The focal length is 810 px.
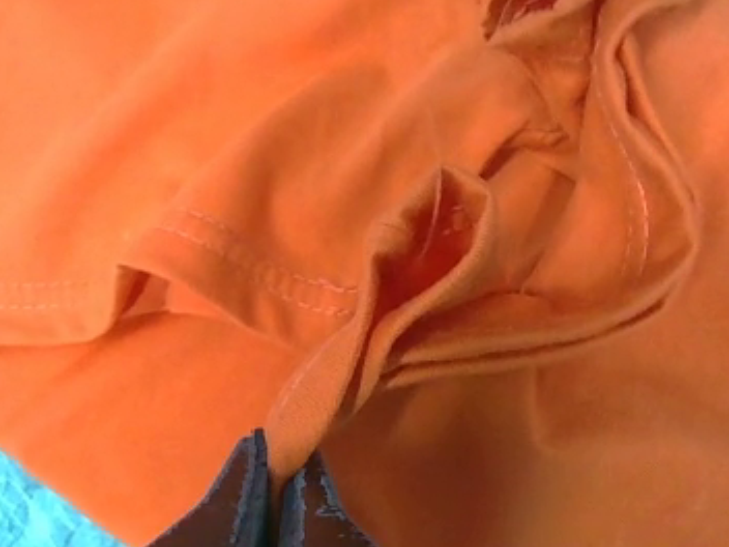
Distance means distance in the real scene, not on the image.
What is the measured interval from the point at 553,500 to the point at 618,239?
5.6cm

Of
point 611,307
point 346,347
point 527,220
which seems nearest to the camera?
point 346,347

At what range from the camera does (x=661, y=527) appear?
16.3 cm

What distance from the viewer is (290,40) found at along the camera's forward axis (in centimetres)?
21.5

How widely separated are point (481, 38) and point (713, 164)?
6.2cm

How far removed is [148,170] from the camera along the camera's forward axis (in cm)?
21.3

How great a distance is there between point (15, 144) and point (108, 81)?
0.100ft

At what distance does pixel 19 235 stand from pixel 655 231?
0.157 m

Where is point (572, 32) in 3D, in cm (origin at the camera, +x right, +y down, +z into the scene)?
(4.1, -4.7, 16.9)

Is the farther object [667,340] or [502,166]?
[502,166]

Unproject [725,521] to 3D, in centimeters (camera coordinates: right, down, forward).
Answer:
(7.2, 5.0, 16.1)

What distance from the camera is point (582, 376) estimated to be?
17.3 cm

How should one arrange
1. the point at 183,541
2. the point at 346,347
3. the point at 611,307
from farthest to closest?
the point at 611,307 → the point at 346,347 → the point at 183,541

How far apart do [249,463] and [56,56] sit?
14.9cm

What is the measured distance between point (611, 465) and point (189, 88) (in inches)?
5.49

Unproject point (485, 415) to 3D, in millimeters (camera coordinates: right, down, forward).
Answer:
(26, 30, 171)

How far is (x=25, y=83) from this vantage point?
0.736ft

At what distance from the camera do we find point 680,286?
17.5 centimetres

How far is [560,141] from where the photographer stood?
19.1cm

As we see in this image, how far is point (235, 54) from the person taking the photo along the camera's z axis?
0.216 metres

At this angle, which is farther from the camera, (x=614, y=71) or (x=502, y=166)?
(x=502, y=166)

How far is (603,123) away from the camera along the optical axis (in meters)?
0.175

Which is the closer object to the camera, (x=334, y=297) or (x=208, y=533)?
(x=208, y=533)
